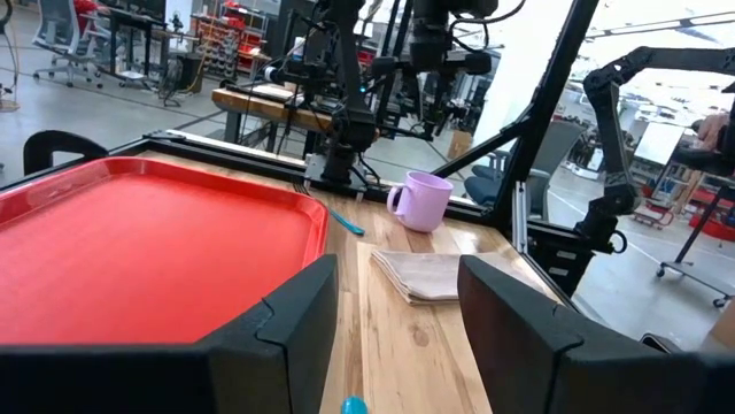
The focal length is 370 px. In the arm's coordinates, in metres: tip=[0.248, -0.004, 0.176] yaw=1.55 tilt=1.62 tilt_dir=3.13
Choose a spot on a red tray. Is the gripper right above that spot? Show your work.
Red tray: pixel (149, 245)
Where the gripper would land: below the picture
Offset right in the picture: about -0.228 m
Offset up in the picture: about 0.290 m
Picture right, in the arm's axes = (cos(yaw), sin(yaw)) = (cos(1.55), sin(1.55)) = (0.021, 1.000)
Picture up, in the arm's axes = (-sin(yaw), cos(yaw)) = (-1.000, 0.021)
Move = offset right * picture right + offset up * picture up = -0.228 * (0.021, 1.000) + 0.290 * (-1.000, 0.021) = (-0.295, -0.222) m
Goal = tip + move = (0.248, -0.004) + (-0.295, -0.222) = (-0.047, -0.226) m
Distance to move = sqrt((-0.295)^2 + (-0.222)^2) = 0.369 m
Lined up (within 0.02 m)? 0.369 >= 0.02, so no
